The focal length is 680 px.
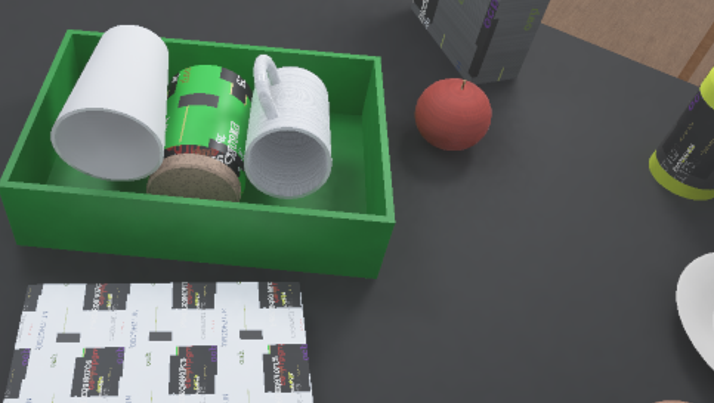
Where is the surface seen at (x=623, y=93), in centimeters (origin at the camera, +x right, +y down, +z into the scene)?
(28.7, -12.0, 79.1)

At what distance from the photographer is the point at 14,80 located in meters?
0.653

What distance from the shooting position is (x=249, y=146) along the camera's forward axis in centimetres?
51.7

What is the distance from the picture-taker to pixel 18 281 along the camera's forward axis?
512 mm

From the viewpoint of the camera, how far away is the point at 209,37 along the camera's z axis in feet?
2.450

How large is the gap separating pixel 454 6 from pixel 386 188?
0.304 m

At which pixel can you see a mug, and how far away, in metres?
(287, 151), 0.600 metres

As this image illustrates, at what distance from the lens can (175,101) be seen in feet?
1.842

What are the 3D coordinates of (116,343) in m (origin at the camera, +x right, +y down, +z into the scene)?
(-0.169, 0.101, 0.467)

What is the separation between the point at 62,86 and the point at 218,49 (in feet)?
0.489

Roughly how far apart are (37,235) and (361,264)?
26.4 centimetres

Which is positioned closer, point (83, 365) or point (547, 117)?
point (83, 365)

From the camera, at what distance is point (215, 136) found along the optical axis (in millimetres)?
534

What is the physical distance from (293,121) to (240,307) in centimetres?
14.6

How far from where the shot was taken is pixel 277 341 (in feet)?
1.615

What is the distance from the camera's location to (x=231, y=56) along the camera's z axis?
0.632 meters

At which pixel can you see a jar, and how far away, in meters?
[204,136], 0.529 meters
